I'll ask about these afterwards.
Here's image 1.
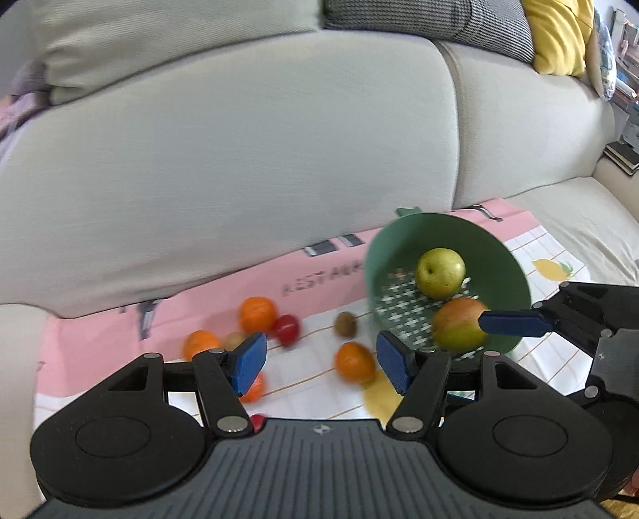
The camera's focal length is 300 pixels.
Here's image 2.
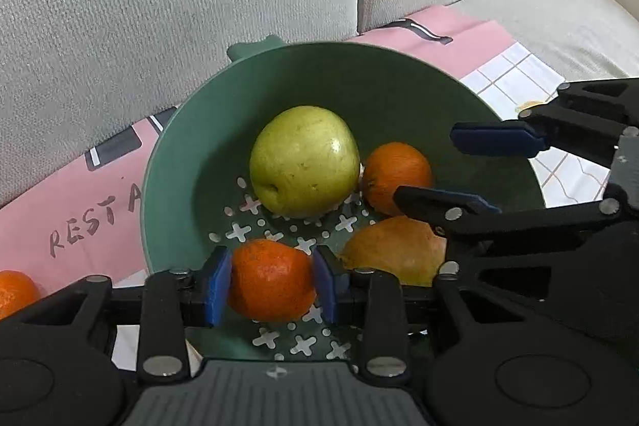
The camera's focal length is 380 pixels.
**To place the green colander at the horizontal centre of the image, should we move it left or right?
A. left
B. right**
B

